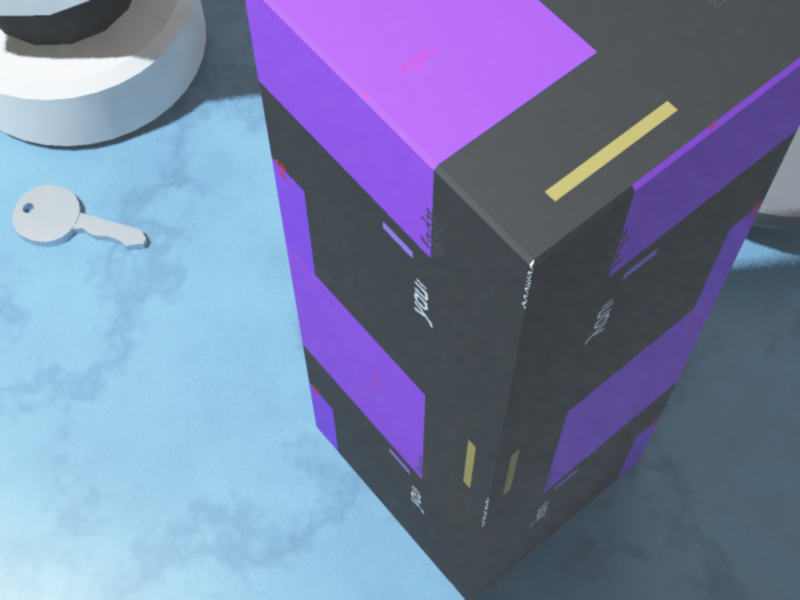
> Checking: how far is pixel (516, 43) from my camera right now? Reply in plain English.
The camera is 20.7 cm from pixel (516, 43).
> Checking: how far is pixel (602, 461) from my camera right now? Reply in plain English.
The camera is 34.8 cm from pixel (602, 461).
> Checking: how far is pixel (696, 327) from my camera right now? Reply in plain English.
The camera is 30.3 cm from pixel (696, 327).
